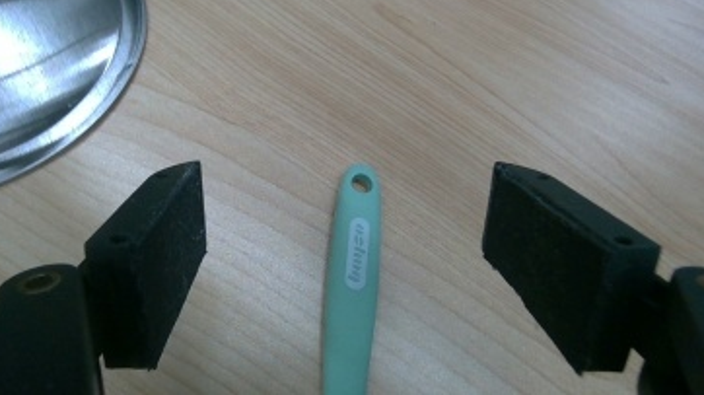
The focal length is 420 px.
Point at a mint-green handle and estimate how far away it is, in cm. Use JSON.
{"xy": [349, 287], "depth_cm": 14.2}
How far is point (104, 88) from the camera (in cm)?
16.2
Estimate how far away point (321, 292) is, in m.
0.146
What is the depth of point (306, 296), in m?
0.144
